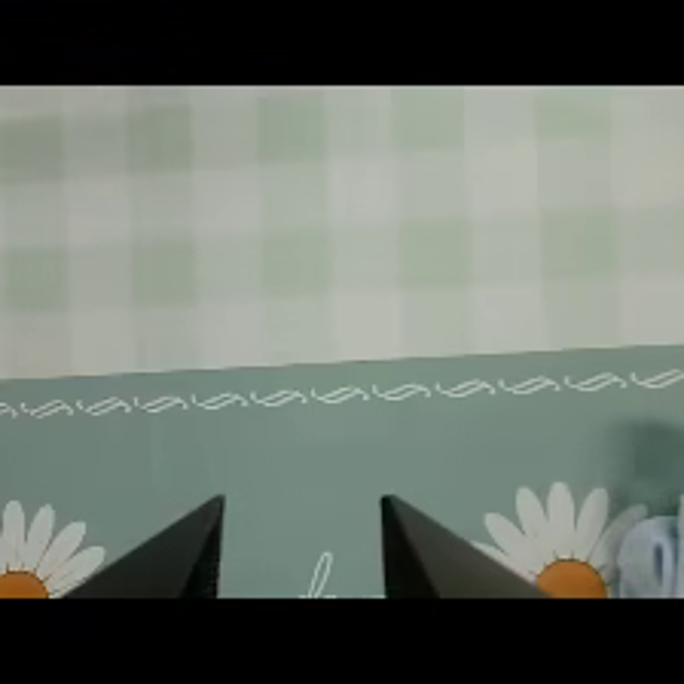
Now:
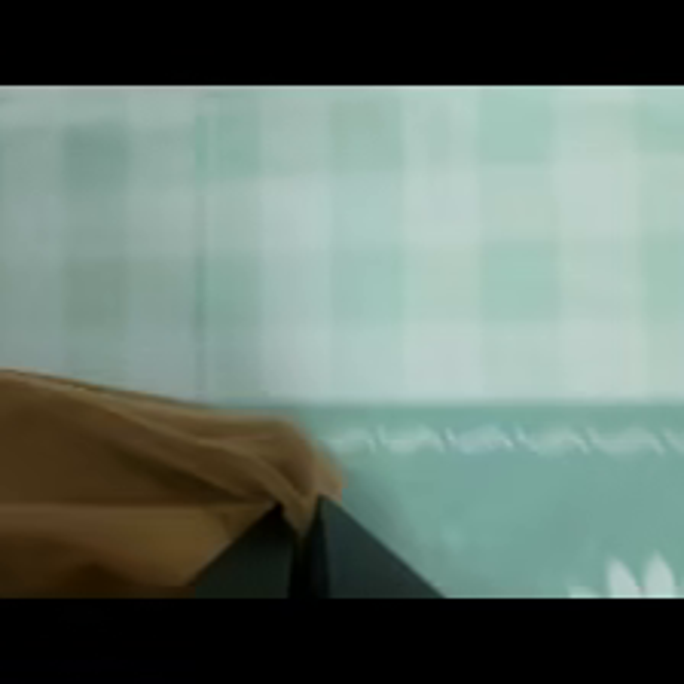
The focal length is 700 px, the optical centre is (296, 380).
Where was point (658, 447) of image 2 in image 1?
[556, 387]
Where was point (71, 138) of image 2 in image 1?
[8, 136]
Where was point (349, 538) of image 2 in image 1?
on the gripper
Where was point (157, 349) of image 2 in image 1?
[99, 328]
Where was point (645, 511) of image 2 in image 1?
[549, 444]
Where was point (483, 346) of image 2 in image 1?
[400, 308]
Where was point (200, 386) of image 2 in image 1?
[141, 360]
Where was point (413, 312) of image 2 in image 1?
[336, 281]
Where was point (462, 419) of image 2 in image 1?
[385, 374]
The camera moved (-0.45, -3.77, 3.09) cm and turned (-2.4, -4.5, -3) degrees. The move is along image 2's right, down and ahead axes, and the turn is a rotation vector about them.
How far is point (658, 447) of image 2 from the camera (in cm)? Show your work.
Match in image 1: (556, 387)
Lens distortion: small
Without the rotation = (556, 387) rotated by (2.4, 4.5, 3) degrees = (621, 373)
Parallax in y = 373 - 447 = -74 px
Pixels from centre = 373 - 380 = -7 px
Depth = (focal length · move down - pixels from centre · move ahead) / parallax = (700 · (-3.77) - (-7) · 3.09) / (-74) = (-2639 - (-21.63)) / (-74) = -2617.37 / (-74) = 35.4 cm
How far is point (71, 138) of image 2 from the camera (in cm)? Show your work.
Match in image 1: (8, 136)
Lens distortion: small
Without the rotation = (8, 136) rotated by (2.4, 4.5, 3) degrees = (80, 97)
Parallax in y = 97 - 138 = -41 px
Pixels from centre = 97 - 380 = -283 px
Depth = (focal length · move down - pixels from centre · move ahead) / parallax = (700 · (-3.77) - (-283) · 3.09) / (-41) = (-2639 - (-874.47)) / (-41) = -1764.53 / (-41) = 43.0 cm
